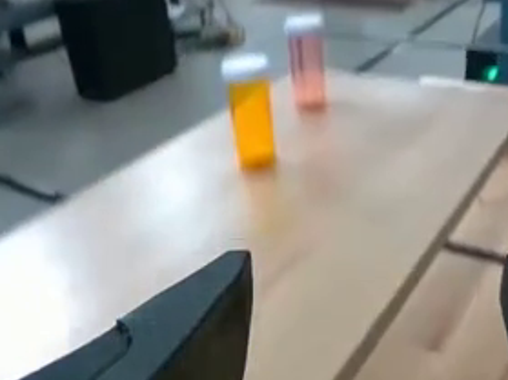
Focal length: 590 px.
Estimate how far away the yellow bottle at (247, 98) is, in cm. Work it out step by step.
Actual size: about 6.6 cm
Endpoints: (244, 54), (254, 168)
Size in the image = sqrt((254 - 244)^2 + (168 - 54)^2) = 114 px
Distance = focal length * actual size / size in the image = 590 * 6.6 / 114 = 34.2 cm
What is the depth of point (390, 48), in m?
3.701
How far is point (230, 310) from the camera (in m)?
0.087
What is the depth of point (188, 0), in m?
4.680
